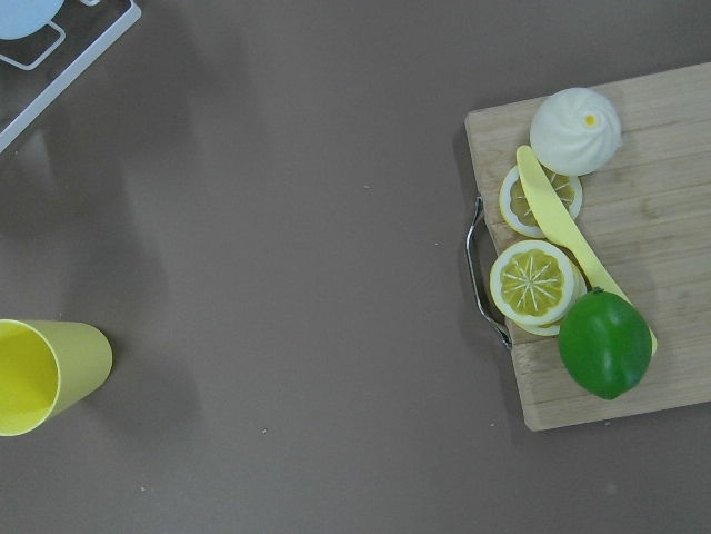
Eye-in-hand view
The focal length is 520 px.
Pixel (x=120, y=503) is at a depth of 41.1 cm.
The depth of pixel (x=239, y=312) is 40.6 cm.
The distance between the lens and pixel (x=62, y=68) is 41.5 cm.
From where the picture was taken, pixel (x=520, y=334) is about 37.5 cm away.
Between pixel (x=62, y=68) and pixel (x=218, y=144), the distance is 14.2 cm.
